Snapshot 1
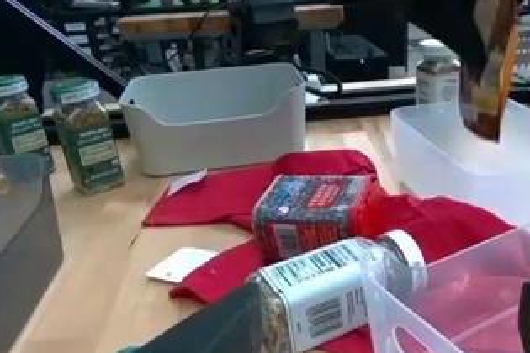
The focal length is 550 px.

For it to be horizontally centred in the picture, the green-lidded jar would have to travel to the right.
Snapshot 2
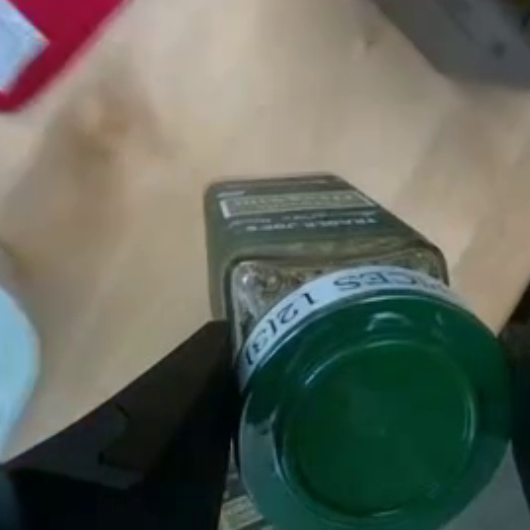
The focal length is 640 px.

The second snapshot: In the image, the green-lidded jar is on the right.
